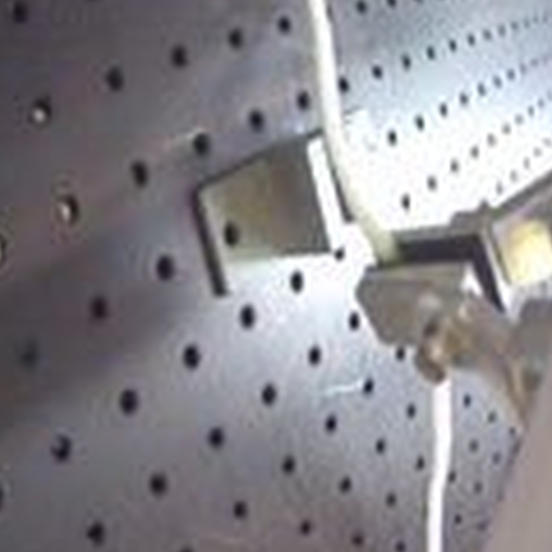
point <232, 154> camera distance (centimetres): 17.2
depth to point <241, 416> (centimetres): 17.6
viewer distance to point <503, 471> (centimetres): 29.9
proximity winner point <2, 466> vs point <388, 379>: point <2, 466>
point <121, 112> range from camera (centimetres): 14.7
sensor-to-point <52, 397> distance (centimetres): 13.6
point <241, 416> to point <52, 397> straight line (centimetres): 6.9
